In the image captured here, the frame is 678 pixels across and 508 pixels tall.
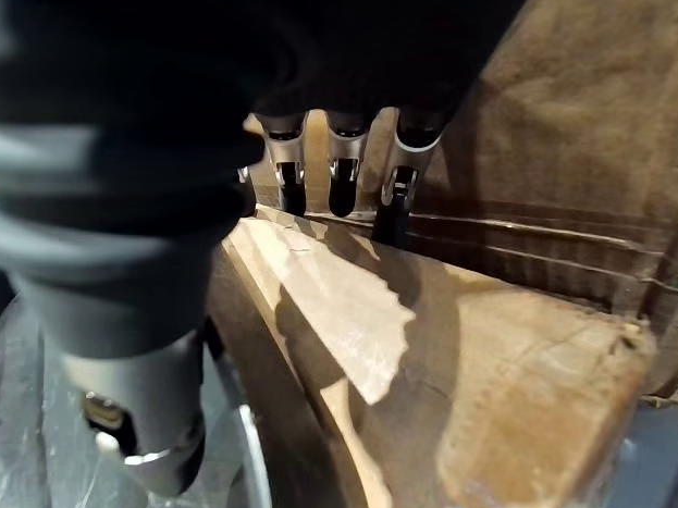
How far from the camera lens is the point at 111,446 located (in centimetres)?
7.0

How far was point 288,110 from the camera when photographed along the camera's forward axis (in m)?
0.087

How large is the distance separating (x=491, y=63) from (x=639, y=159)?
0.183ft

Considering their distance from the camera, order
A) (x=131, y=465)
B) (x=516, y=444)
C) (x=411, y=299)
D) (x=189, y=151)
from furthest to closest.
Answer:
(x=411, y=299)
(x=516, y=444)
(x=131, y=465)
(x=189, y=151)

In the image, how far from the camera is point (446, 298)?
0.127 meters

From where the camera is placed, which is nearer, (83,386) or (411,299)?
(83,386)

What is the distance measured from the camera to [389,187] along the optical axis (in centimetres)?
13.9

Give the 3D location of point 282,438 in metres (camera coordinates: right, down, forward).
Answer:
(-0.015, 0.049, 0.089)

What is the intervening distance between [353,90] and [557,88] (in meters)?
0.078

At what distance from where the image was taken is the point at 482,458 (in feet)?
0.328

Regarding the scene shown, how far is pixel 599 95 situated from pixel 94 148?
13.6 cm

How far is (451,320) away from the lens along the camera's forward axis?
0.402 feet

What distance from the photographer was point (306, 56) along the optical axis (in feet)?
0.202

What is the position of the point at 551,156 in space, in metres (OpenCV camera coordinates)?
(0.072, -0.033, 0.123)

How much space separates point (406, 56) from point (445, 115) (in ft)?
0.107

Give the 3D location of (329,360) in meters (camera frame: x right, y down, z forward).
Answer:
(-0.004, 0.040, 0.126)

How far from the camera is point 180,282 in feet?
0.193

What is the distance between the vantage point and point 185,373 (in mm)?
71

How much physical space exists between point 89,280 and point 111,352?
0.055 ft

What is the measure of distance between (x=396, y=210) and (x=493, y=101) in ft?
0.166

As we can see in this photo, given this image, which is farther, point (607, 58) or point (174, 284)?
point (607, 58)

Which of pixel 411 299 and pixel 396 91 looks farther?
pixel 411 299

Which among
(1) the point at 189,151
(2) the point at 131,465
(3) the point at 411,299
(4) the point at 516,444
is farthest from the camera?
(3) the point at 411,299
